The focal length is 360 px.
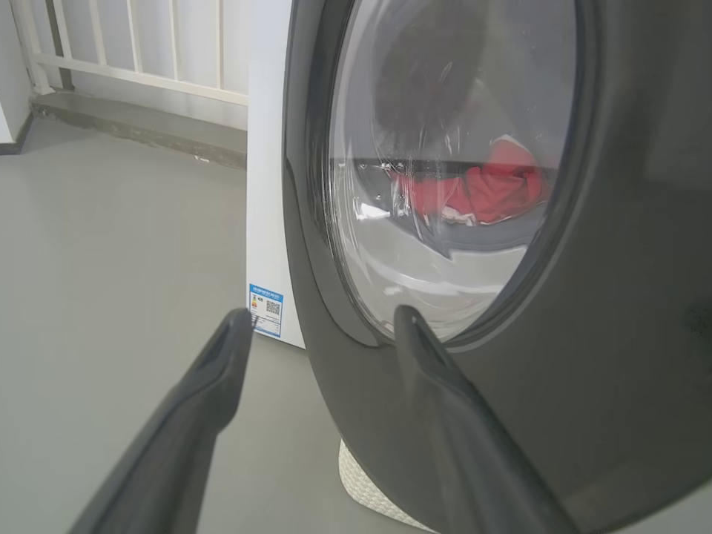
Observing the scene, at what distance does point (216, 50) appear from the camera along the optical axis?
3.574ft

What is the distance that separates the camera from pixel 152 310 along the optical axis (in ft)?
2.072

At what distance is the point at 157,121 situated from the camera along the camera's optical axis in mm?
1187

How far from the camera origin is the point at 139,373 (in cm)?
52.6

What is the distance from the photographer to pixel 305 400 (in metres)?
0.574

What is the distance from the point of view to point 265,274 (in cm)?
57.8

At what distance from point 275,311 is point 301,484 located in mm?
270

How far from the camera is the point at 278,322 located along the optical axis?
2.036 ft

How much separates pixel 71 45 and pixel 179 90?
1.359 ft

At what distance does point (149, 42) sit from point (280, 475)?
51.89 inches

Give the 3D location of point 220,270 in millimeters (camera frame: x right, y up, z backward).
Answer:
(-297, -8, -770)

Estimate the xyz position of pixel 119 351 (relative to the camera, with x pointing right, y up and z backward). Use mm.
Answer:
(-388, -138, -549)

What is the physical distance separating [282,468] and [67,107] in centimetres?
137.8

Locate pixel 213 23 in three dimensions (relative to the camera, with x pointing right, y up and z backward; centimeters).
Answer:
(-42.7, 73.3, -106.4)

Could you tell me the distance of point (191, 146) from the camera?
114.9cm

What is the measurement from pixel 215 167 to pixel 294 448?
973mm

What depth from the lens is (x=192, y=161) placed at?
3.852 feet
